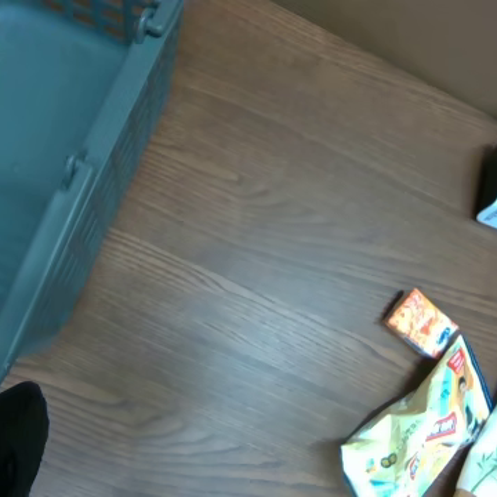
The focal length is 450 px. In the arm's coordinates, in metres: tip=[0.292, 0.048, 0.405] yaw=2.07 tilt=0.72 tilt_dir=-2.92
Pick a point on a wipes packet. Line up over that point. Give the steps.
Wipes packet: at (402, 447)
Going straight down, the gripper lands at: (182, 364)
Gap right in the picture ≈ 0.231 m
Gap up in the picture ≈ -0.085 m
Picture right, in the arm's axes = (cos(yaw), sin(yaw)) = (cos(2.07), sin(2.07)) = (-0.479, 0.878)
Picture up, in the arm's axes = (-sin(yaw), cos(yaw)) = (-0.878, -0.479)
Move = gap right × picture right + gap up × picture up = 0.231 × (-0.479, 0.878) + (-0.085) × (-0.878, -0.479) = (-0.036, 0.244) m
New position = tip + move = (0.292, 0.048) + (-0.036, 0.244) = (0.256, 0.292) m
Length of the move = √((-0.036)² + 0.244²) = 0.247 m
Lined up already (within 0.02 m)? 0.247 ≥ 0.02, so no
